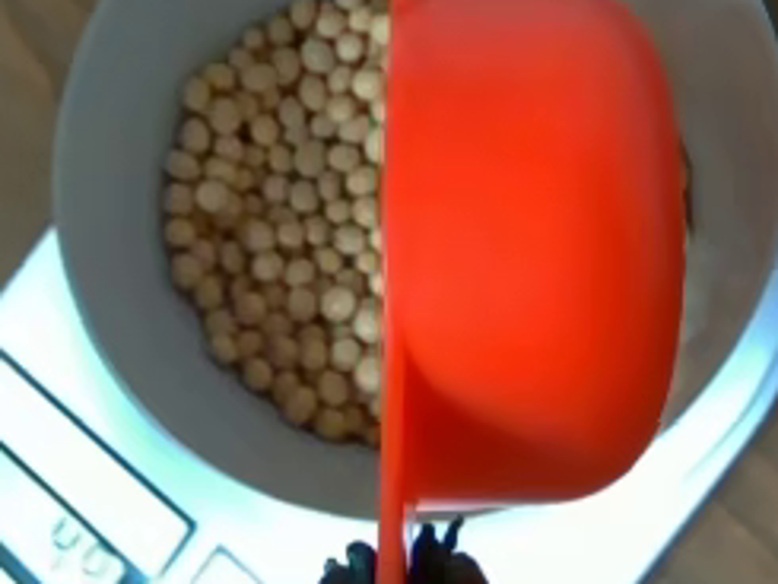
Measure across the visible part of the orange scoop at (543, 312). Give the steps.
Physical size ~ 2.8 cm
Edge pixels: (387, 310), (679, 314)
Size in the image = sqrt((679 - 387)**2 + (314 - 310)**2) = 292 px
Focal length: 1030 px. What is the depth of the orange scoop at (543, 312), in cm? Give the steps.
Distance from the camera = focal length * physical size / size in the image = 1030 * 2.8 / 292 = 9.9 cm
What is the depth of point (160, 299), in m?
0.190
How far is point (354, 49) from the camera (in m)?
0.203
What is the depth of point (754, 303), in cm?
14.8
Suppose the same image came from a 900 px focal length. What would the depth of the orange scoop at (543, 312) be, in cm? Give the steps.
Distance from the camera = focal length * physical size / size in the image = 900 * 2.8 / 292 = 8.6 cm
